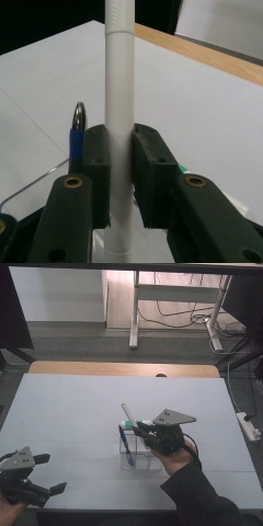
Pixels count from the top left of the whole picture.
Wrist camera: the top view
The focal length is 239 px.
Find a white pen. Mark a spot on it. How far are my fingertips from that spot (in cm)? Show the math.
Where the fingertips would meet: pixel (116, 149), depth: about 11.2 cm
White pen: pixel (118, 93), depth: about 10.1 cm
Forward = object depth - fingertip depth = 10.1 - 11.2 = -1.1 cm
Right of the fingertips: about 0.0 cm
Down from the fingertips: about -2.5 cm
Total distance = sqrt(forward^2 + right^2 + down^2) = sqrt((-1.1)^2 + 0.0^2 + (-2.5)^2) = 2.7 cm
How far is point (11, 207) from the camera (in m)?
0.239
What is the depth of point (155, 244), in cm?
20.6
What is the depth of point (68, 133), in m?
0.313
